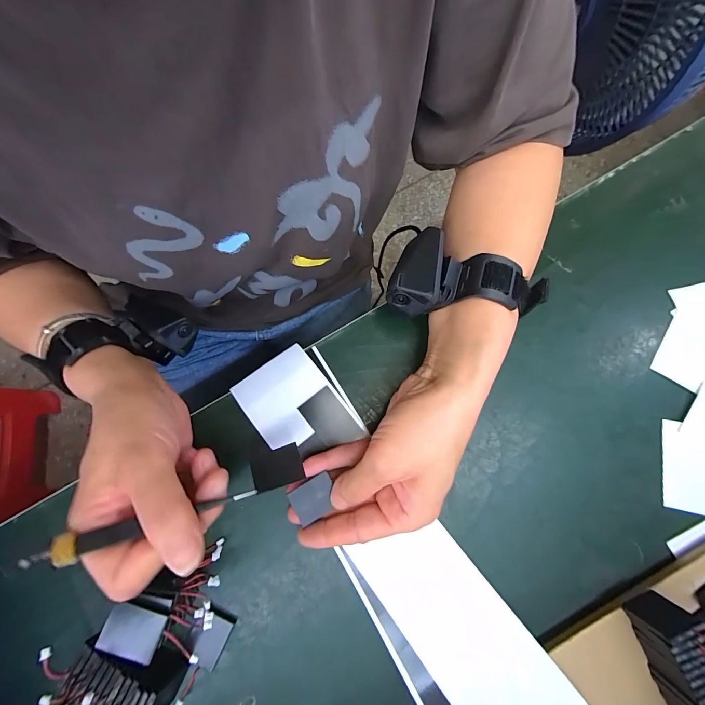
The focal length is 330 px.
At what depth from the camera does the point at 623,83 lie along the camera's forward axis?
0.358m

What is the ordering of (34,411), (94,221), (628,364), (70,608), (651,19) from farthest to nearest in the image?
(34,411)
(651,19)
(628,364)
(70,608)
(94,221)

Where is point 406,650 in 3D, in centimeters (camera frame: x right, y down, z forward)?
(3.6, 19.7, 21.9)

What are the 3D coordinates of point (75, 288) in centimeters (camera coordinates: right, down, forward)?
(-23.5, -5.4, 28.1)

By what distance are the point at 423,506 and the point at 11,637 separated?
0.296 meters

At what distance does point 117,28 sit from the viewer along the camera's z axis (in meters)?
0.139

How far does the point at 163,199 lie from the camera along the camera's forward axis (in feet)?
0.667

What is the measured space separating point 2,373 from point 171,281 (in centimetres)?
117.5

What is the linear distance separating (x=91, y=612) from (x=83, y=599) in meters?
0.011

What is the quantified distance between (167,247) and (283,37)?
14.4cm

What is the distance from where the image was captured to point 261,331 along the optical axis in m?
0.438

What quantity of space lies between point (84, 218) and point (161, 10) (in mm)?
125

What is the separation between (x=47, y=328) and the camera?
0.237 meters

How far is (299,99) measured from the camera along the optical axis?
17.9 centimetres

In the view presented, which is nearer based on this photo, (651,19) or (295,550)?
(295,550)

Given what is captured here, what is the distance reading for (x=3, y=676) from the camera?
22.0cm

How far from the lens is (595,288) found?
294 mm

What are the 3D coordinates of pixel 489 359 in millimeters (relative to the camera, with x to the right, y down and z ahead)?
(84, 4, 202)

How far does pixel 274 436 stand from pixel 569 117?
32.8 cm

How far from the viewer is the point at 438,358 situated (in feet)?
0.710

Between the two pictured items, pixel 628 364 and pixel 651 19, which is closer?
pixel 628 364

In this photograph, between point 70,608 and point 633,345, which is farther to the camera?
point 633,345

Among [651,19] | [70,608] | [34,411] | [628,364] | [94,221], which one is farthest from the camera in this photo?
[34,411]
